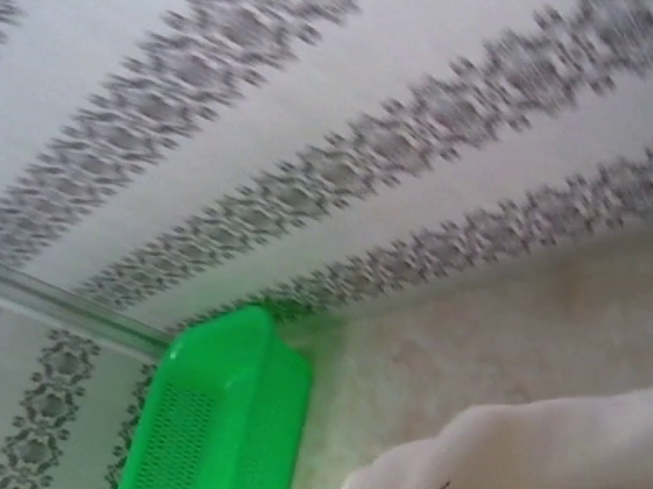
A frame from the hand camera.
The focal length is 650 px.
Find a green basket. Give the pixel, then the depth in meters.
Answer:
(194, 463), 0.88 m
